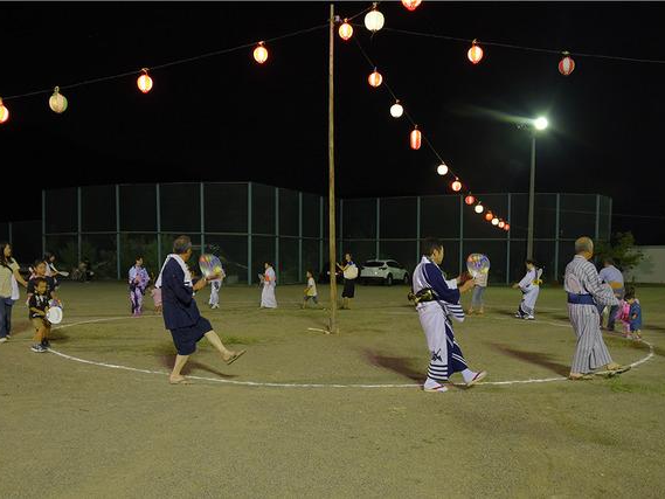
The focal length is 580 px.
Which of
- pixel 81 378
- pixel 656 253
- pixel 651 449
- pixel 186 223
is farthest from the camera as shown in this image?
pixel 656 253

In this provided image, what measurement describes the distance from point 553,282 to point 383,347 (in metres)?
28.7

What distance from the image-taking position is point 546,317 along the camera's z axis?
16.8 m

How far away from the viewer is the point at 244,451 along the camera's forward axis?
5079 mm

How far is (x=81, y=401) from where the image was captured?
6.81m

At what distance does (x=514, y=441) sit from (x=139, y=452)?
11.1ft

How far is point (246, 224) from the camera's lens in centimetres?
3236

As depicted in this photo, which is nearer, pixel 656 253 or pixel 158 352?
pixel 158 352

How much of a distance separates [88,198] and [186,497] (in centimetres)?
3400

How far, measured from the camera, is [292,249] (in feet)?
117

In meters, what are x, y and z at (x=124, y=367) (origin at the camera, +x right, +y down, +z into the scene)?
(-3.16, 1.79, 8.87)

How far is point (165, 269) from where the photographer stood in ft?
24.5

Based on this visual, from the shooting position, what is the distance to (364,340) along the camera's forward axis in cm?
1210

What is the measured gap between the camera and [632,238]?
3609 centimetres

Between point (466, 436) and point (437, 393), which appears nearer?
point (466, 436)

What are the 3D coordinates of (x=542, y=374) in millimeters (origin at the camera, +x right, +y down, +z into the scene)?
(3124, 1857, 8578)

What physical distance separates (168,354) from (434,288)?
207 inches

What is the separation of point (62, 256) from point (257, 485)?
114 ft

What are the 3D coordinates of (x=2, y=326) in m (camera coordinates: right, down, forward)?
(-6.33, 1.48, 11.25)

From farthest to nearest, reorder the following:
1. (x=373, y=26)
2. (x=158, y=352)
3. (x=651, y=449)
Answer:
(x=373, y=26)
(x=158, y=352)
(x=651, y=449)

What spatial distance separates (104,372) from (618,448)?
677 cm

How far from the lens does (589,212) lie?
124 ft

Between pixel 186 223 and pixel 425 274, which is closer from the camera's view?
pixel 425 274
